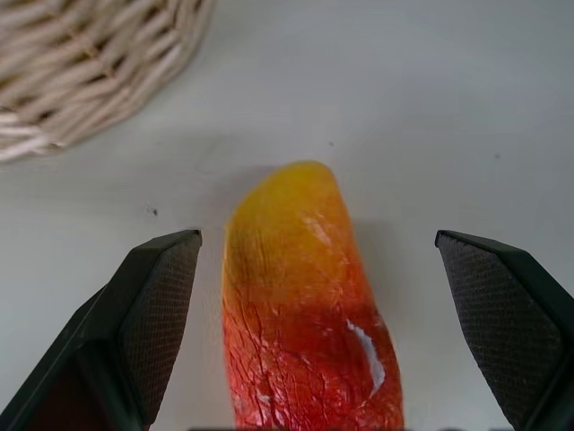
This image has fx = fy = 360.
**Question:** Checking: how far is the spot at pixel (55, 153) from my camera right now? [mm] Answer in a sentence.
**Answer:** The camera is separated from the spot at pixel (55, 153) by 159 mm.

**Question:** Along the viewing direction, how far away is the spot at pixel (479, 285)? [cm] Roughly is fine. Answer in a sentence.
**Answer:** From the viewpoint of this photo, the spot at pixel (479, 285) is 8 cm away.

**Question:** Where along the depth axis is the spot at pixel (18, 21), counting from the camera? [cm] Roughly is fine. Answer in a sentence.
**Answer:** The distance between the lens and the spot at pixel (18, 21) is 11 cm.

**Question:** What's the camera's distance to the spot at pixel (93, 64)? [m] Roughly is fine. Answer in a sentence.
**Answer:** The range from the camera to the spot at pixel (93, 64) is 0.13 m.

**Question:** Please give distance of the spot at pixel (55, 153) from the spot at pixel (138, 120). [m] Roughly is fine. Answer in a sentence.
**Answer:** The actual distance between the spot at pixel (55, 153) and the spot at pixel (138, 120) is close to 0.04 m.

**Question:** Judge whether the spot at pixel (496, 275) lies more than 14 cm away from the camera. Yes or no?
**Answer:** No.

